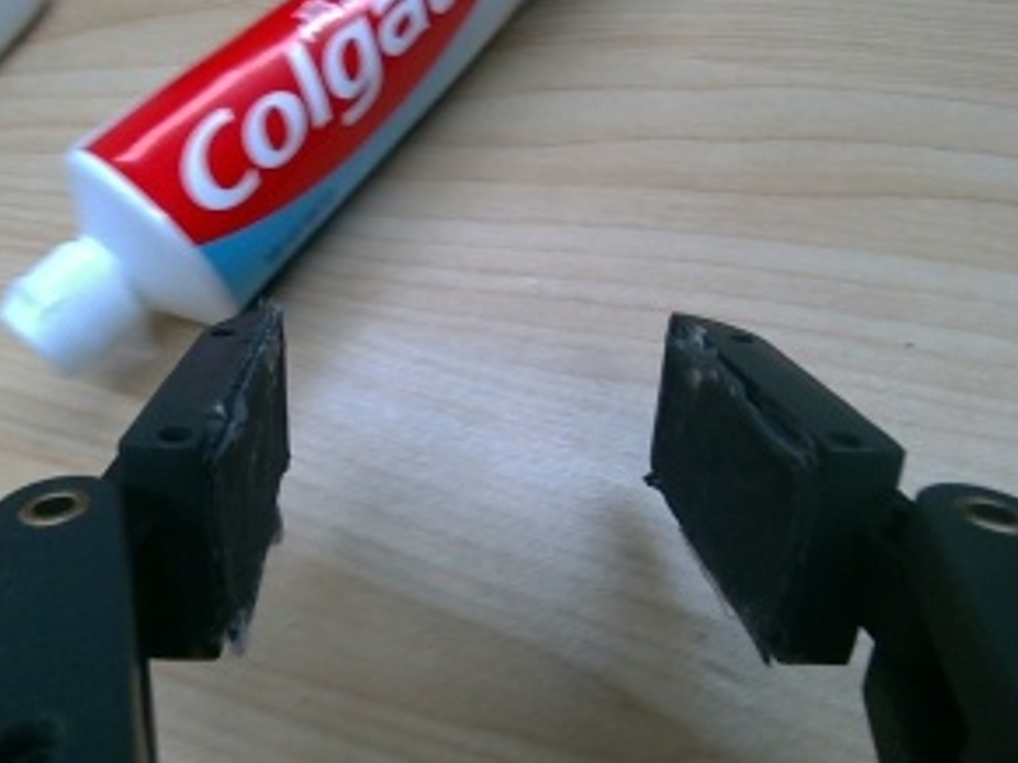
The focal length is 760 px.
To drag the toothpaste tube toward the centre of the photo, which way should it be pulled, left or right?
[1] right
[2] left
[1] right
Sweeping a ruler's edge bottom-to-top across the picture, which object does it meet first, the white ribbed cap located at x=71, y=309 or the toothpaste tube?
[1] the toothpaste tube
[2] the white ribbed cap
[2] the white ribbed cap
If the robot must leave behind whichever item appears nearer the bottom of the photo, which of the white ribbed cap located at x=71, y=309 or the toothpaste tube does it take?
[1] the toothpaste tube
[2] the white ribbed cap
[1] the toothpaste tube
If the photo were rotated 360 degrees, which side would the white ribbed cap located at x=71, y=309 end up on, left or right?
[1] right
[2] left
[2] left
